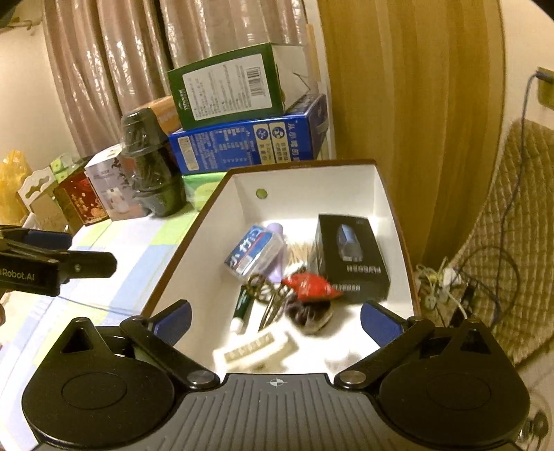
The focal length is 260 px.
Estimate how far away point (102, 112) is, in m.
1.343
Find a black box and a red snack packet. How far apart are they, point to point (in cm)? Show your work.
Black box: pixel (349, 259), depth ≈ 31.2 cm
Red snack packet: pixel (310, 287), depth ≈ 28.4 cm
Offset across the image ≈ 5.9 cm
Depth offset = 31.2 − 28.4 = 2.8 cm
Total distance = √(offset across the image² + depth offset²) = √(5.9² + 2.8²) = 6.5 cm
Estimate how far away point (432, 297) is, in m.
0.625
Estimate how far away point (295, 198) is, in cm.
45.0
